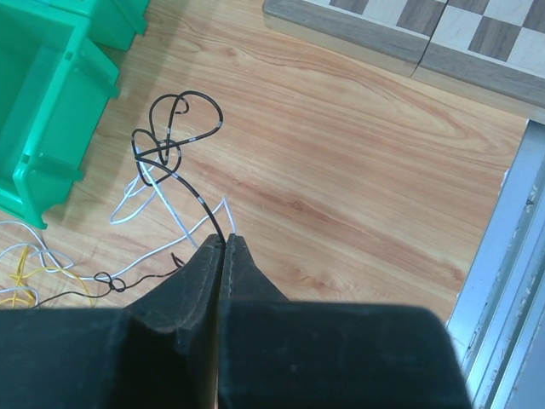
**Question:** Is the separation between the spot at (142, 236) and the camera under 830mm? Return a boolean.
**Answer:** True

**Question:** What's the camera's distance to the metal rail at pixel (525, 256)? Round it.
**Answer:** 13in.

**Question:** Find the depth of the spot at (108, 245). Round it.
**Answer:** 13in.

